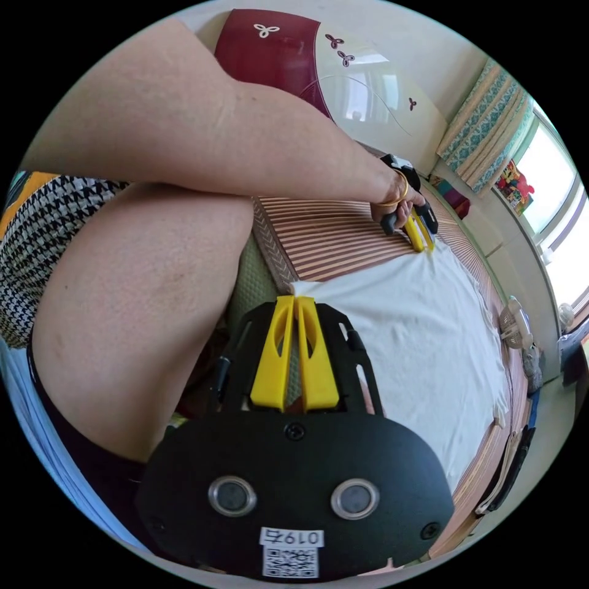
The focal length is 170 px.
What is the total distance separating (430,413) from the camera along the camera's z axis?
0.192m

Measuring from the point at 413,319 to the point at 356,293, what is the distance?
0.416 feet

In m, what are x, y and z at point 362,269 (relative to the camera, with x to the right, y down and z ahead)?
(0.115, -0.051, 0.287)

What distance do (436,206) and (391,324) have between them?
50.46 inches

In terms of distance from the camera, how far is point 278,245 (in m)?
0.261

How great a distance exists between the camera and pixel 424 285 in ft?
1.047

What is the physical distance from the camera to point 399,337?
24.0cm

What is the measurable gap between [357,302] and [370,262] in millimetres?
103

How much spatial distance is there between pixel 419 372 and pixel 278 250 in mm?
302

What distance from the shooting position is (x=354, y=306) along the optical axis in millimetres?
241

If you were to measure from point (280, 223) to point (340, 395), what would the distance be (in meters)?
0.285

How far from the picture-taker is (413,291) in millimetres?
297

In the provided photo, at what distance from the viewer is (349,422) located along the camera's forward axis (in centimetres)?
4.6

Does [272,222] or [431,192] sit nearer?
[272,222]

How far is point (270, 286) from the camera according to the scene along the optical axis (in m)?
0.232

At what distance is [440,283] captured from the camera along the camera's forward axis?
351mm

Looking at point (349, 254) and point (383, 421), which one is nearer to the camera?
point (383, 421)

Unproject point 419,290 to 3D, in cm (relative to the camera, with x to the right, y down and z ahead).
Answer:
(25.8, -1.7, 30.7)

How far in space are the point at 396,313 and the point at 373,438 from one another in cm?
26.1

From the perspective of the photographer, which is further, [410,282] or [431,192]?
[431,192]

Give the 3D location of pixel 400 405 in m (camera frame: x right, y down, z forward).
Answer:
(0.149, 0.153, 0.191)

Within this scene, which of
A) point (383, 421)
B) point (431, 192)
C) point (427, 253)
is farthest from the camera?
point (431, 192)

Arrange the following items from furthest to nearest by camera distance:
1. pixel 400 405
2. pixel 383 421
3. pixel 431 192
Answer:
pixel 431 192, pixel 400 405, pixel 383 421
